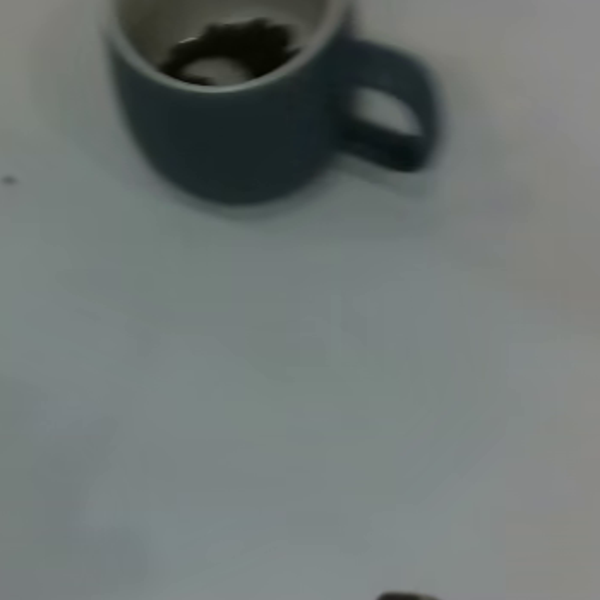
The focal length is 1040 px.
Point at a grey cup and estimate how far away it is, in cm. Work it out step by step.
Pixel: (228, 126)
Endpoints: (114, 84), (432, 84)
Size in pixels = 432 − 114 = 318 px
Actual size ≈ 11.1 cm
Distance = focal length × actual size ÷ size in pixels = 1040 × 11.1 ÷ 318 = 36.3 cm
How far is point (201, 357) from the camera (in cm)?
40.3
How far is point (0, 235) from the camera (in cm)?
42.8
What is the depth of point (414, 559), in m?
0.37
